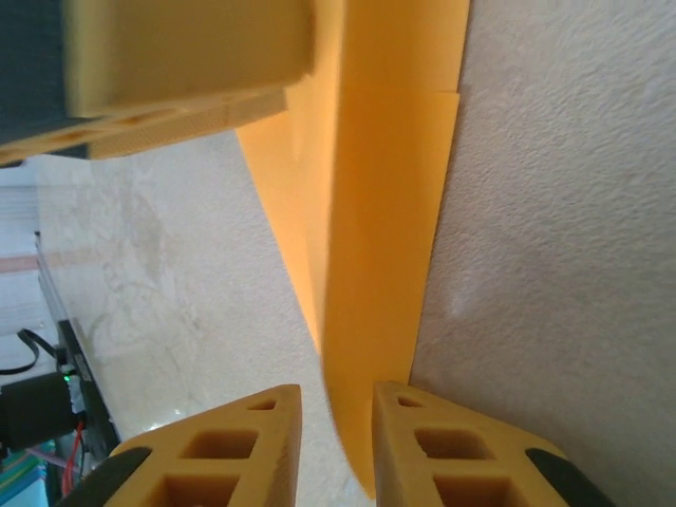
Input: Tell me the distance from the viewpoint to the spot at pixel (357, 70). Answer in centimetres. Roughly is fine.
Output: approx. 8 centimetres
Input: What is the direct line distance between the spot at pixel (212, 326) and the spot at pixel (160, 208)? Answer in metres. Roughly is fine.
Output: approx. 0.07 metres
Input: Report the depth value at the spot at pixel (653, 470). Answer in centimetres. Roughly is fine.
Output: approx. 6 centimetres
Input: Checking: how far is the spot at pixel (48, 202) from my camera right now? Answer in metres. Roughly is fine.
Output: approx. 0.49 metres
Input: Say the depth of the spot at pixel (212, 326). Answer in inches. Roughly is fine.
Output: approx. 7 inches
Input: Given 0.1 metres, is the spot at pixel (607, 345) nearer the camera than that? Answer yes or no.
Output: yes
